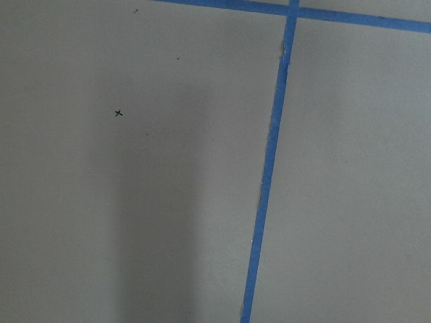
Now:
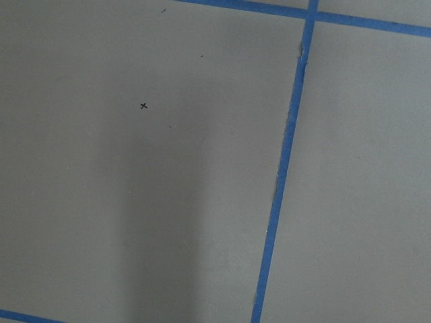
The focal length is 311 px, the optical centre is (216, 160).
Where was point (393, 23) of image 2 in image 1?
[380, 17]
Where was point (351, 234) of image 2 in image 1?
[341, 242]
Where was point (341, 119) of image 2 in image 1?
[327, 121]
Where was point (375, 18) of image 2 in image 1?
[361, 13]
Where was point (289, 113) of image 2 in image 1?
[272, 117]
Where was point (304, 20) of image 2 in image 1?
[285, 17]
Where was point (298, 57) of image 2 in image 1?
[280, 57]
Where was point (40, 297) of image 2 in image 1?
[20, 314]
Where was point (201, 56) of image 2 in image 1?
[177, 59]
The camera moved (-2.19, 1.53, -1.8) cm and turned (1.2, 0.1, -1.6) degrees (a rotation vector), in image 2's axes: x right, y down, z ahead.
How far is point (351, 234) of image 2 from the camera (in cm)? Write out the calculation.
Same point in image 1: (341, 242)
Lens distortion: small
Corrected for the turn = (341, 242) rotated by (-1.2, -0.1, 1.6) degrees = (339, 252)
Shift in y = 252 - 234 = 18 px
Pixels from centre = 252 - 160 = 92 px
Depth = (focal length · move down - pixels from centre · move ahead) / shift = (311 · 1.53 - 92 · (-1.8)) / 18 = (475.83 - (-165.6)) / 18 = 641.43 / 18 = 35.6 cm
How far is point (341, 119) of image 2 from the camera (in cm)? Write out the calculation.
Same point in image 1: (327, 121)
Lens distortion: small
Corrected for the turn = (327, 121) rotated by (-1.2, -0.1, 1.6) degrees = (327, 131)
Shift in x = 327 - 341 = -14 px
Pixels from centre = 327 - 216 = 111 px
Depth = (focal length · move right - pixels from centre · move ahead) / shift = (311 · (-2.19) - 111 · (-1.8)) / (-14) = (-681.09 - (-199.8)) / (-14) = -481.29 / (-14) = 34.4 cm
